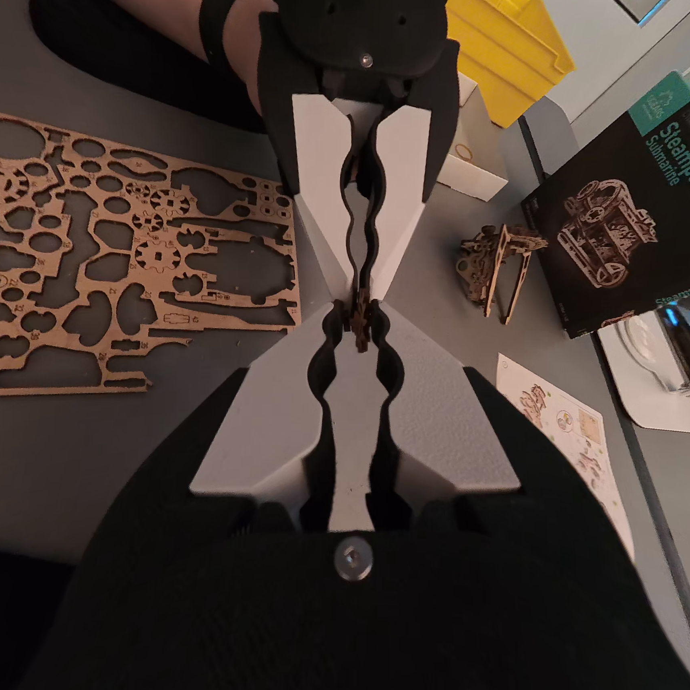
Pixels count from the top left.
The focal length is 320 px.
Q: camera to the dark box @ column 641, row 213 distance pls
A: 0.290 metres
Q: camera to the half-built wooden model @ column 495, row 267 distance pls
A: 0.268 metres
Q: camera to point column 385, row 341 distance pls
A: 0.106 metres
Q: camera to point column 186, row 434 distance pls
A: 0.078 metres
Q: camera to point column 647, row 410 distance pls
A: 0.359 metres
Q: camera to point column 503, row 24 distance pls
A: 0.358 metres
